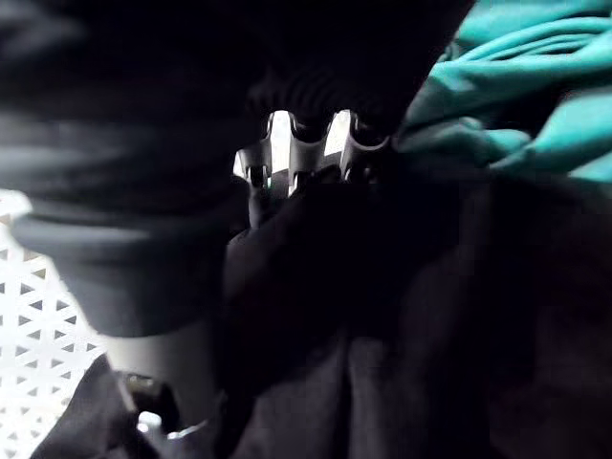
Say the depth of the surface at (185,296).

Approx. 6.1 cm.

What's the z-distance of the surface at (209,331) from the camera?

Approx. 6.8 cm.

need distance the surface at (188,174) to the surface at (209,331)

Approx. 3.7 cm.

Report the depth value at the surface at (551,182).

Approx. 10.6 cm.

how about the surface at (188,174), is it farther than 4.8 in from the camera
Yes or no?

No.

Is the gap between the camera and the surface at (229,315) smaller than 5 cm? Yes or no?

No.

